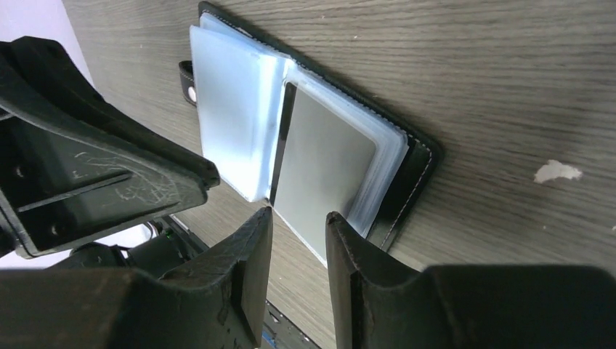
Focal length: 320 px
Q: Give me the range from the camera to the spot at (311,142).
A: 146 mm
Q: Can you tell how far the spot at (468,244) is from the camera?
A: 117 mm
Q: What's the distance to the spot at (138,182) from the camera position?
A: 147 mm
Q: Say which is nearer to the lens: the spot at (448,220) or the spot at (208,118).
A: the spot at (448,220)
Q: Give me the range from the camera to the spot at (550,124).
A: 85 mm
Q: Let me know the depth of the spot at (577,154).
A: 83 mm
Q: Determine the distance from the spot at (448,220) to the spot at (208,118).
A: 149 mm
